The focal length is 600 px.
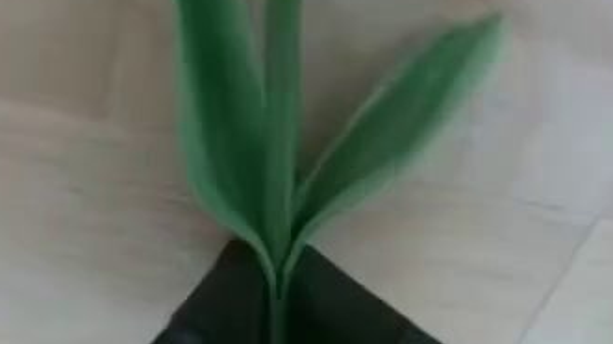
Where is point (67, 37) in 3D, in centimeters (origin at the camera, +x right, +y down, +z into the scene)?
(-3.1, -1.7, 7.3)

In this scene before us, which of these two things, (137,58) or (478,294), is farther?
(478,294)

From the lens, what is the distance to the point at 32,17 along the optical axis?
0.232ft

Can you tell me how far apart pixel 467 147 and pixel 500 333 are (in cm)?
4.4

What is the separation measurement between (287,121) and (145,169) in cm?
2.2

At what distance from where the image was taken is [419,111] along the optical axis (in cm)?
9.3

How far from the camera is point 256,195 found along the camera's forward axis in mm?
92

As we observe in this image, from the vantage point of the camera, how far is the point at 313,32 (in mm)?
83

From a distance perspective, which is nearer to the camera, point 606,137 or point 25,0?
point 25,0

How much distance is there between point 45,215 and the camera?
3.33 inches

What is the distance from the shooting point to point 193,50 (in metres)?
0.079

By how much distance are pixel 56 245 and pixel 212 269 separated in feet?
0.079

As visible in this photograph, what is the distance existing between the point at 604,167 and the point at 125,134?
79 millimetres

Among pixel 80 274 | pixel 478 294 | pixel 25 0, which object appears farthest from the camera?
pixel 478 294

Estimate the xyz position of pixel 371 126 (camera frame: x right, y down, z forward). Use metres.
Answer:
(0.009, -0.007, 0.092)

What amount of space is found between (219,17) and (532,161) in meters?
0.057

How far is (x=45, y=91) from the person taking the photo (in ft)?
0.248

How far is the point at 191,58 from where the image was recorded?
80mm

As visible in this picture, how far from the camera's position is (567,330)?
0.126 metres

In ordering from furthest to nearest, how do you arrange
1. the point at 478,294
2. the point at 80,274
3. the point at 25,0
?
the point at 478,294, the point at 80,274, the point at 25,0

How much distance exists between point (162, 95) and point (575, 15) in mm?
60

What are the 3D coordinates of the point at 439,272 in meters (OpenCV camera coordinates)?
(0.023, 0.018, 0.110)

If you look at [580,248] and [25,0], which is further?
[580,248]
